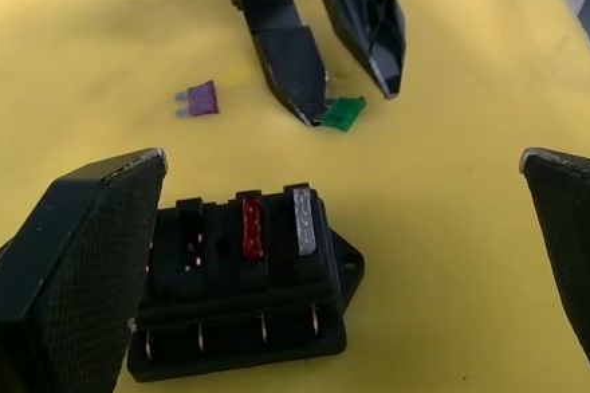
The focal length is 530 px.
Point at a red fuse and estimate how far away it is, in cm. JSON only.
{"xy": [254, 251], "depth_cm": 14.3}
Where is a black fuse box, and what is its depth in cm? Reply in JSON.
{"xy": [250, 279], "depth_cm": 13.9}
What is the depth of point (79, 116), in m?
0.240
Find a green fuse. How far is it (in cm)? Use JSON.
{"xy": [345, 110], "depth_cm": 21.8}
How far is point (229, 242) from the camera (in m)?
0.149
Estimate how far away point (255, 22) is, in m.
0.242
